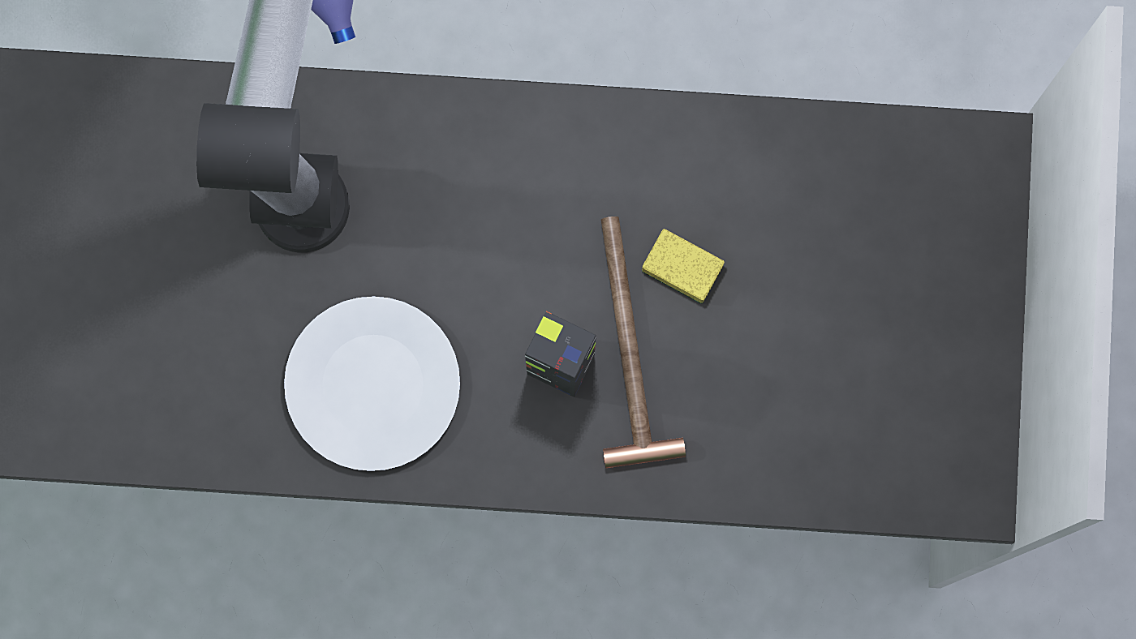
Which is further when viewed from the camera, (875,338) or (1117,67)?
(875,338)

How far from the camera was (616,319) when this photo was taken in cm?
397.5

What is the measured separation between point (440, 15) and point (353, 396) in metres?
1.228

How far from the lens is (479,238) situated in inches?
157.83

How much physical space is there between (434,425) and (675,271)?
15.37 inches

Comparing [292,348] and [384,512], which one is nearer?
[292,348]

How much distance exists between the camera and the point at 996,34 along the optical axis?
5.019 metres

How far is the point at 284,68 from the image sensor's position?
3.415 meters

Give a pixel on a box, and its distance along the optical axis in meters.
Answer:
(560, 353), 3.773 meters

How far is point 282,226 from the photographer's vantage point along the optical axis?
3.975 metres

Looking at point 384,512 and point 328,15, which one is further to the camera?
point 384,512

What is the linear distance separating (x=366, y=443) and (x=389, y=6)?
1284mm

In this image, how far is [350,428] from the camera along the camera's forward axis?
396.6 cm

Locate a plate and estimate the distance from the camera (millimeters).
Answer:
(372, 383), 3975 millimeters

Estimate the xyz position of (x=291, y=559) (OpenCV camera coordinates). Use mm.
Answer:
(-465, 405, 4886)

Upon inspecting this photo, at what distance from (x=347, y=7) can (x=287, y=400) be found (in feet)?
1.778

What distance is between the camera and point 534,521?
16.064ft

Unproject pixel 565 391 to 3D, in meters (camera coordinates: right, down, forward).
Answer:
(-0.003, 0.098, 3.954)

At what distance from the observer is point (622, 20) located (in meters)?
5.022
